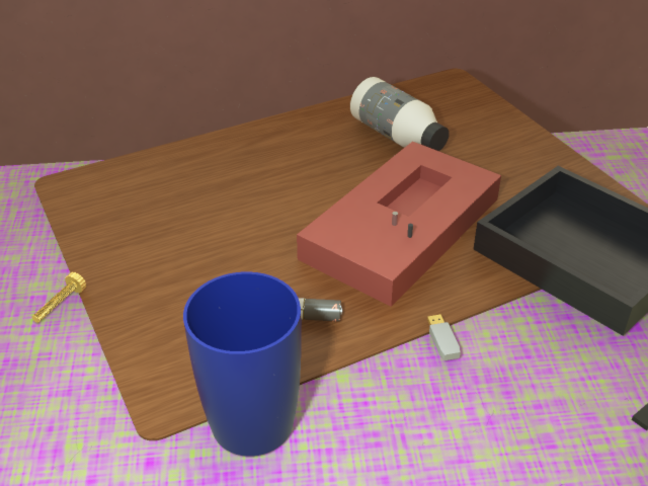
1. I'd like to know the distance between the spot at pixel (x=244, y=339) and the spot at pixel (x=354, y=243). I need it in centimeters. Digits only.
17
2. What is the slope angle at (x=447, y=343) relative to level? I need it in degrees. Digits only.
1
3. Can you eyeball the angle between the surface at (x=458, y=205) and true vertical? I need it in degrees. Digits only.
90
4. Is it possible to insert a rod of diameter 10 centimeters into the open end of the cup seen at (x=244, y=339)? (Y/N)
N
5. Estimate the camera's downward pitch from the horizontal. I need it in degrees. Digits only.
40
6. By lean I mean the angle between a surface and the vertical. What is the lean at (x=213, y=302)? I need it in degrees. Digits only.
1
